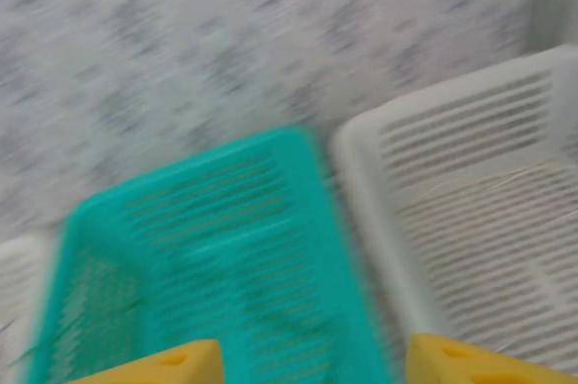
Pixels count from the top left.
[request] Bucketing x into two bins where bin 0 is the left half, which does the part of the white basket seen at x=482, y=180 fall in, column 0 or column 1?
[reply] Column 1
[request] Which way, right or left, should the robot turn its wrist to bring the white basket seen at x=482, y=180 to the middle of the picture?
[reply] Right
